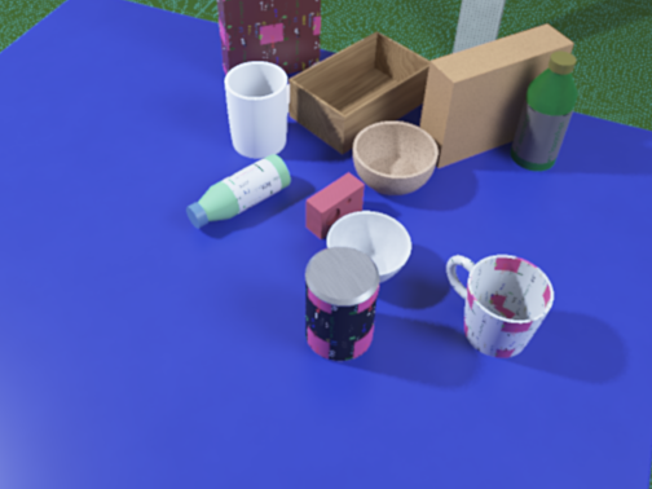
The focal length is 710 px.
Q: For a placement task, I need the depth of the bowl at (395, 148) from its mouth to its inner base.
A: 5 cm
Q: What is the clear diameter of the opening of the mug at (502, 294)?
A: 8 cm
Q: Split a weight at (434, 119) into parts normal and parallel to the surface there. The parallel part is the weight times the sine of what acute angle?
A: 90 degrees
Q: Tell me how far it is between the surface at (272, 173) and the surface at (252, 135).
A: 8 cm
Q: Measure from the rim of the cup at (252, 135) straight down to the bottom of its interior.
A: 10 cm
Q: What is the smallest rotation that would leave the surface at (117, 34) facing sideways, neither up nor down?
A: 90 degrees
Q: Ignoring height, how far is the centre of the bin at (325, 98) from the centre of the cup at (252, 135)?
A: 16 cm
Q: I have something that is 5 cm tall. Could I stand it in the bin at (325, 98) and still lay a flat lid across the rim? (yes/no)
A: Yes
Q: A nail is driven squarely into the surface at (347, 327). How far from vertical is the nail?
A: 90 degrees
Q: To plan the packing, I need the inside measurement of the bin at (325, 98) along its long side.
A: 17 cm
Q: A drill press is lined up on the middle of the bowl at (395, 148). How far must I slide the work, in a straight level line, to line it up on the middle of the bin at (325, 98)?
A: 15 cm
